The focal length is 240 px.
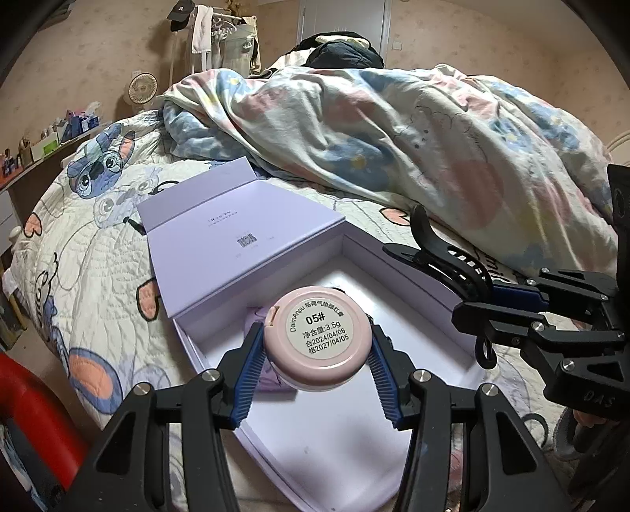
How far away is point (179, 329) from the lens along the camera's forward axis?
18.4 centimetres

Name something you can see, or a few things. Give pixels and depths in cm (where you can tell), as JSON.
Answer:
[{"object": "round pink compact", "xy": [319, 339], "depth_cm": 9.7}, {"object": "bed", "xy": [99, 252]}, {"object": "open lilac box", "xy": [244, 232], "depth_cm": 27.3}, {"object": "rumpled floral duvet", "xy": [414, 130], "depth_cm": 36.0}]

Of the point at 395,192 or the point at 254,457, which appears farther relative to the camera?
the point at 395,192

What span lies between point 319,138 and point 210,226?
282 millimetres

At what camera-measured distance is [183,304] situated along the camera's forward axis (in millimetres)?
197

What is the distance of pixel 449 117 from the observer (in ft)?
1.001

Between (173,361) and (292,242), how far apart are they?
178 millimetres

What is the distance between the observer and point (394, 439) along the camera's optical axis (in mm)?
164

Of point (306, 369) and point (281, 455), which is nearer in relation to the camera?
point (306, 369)

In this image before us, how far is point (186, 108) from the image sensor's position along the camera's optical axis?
1.630 feet

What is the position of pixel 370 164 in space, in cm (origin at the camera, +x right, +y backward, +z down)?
(10.4, -40.8, -18.7)

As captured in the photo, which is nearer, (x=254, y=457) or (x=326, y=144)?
(x=254, y=457)

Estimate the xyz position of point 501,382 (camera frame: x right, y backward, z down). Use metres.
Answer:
(0.228, -0.201, 0.141)

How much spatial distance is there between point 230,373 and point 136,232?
37.1 centimetres

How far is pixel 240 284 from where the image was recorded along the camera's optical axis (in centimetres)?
22.5

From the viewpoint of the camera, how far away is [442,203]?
358 millimetres

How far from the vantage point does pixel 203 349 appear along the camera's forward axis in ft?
0.725

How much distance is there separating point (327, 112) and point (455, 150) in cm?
26.3
